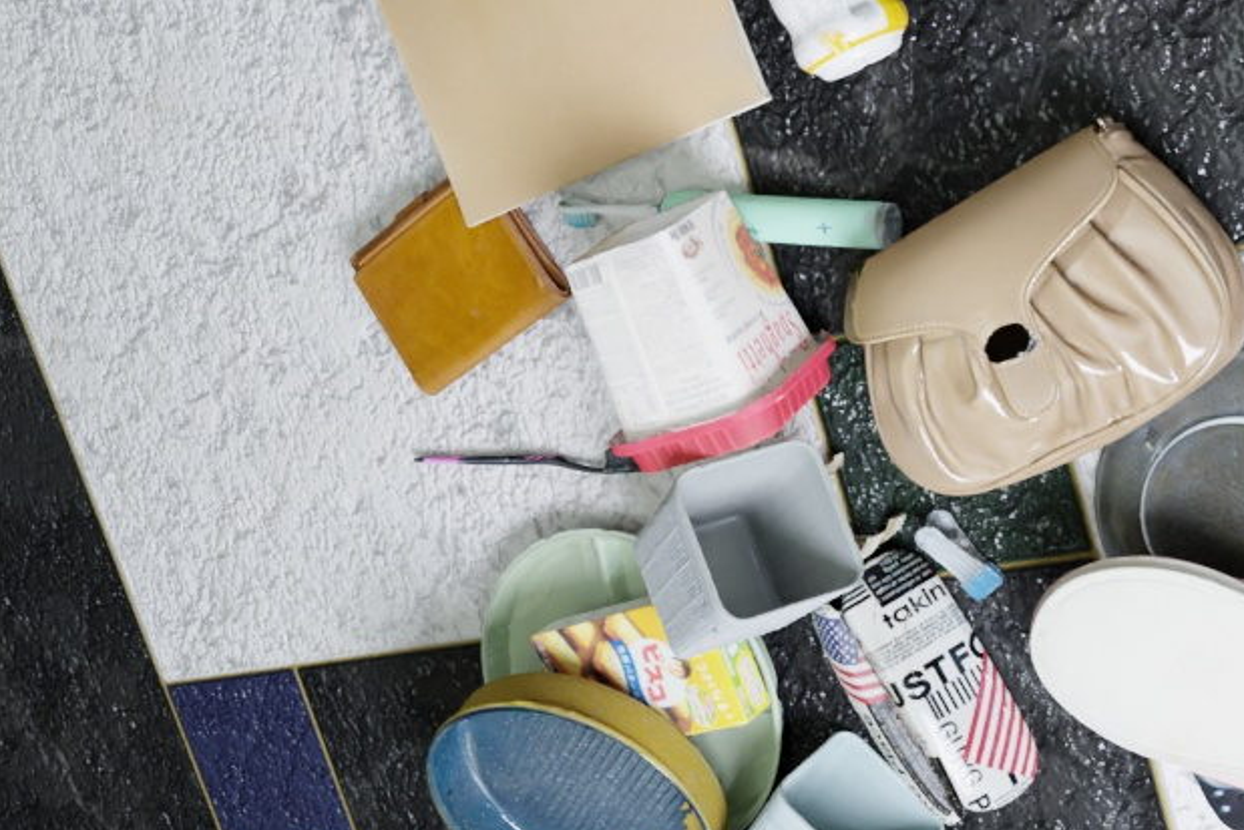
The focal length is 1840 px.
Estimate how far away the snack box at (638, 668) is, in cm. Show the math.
Opposite edges: (552, 625), (770, 710)
True span ~ 14.6 cm
Span in pixels = sqrt((770 - 552)**2 + (710 - 625)**2) = 234 px
Distance from the camera = focal length * true span / span in pixels = 1840 * 14.6 / 234 = 114.8 cm
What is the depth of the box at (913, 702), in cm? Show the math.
Opposite edges: (872, 560), (1007, 806)
True span ~ 16.6 cm
Span in pixels = sqrt((1007 - 872)**2 + (806 - 560)**2) = 281 px
Distance from the camera = focal length * true span / span in pixels = 1840 * 16.6 / 281 = 108.7 cm
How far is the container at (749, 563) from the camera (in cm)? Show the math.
Opposite edges: (642, 577), (847, 512)
True span ~ 12.2 cm
Span in pixels = sqrt((847 - 642)**2 + (577 - 512)**2) = 215 px
Distance from the camera = focal length * true span / span in pixels = 1840 * 12.2 / 215 = 104.4 cm
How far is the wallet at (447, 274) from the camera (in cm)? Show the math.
Opposite edges: (381, 326), (529, 222)
True span ~ 11.4 cm
Span in pixels = sqrt((529 - 381)**2 + (326 - 222)**2) = 181 px
Distance from the camera = focal length * true span / span in pixels = 1840 * 11.4 / 181 = 115.9 cm
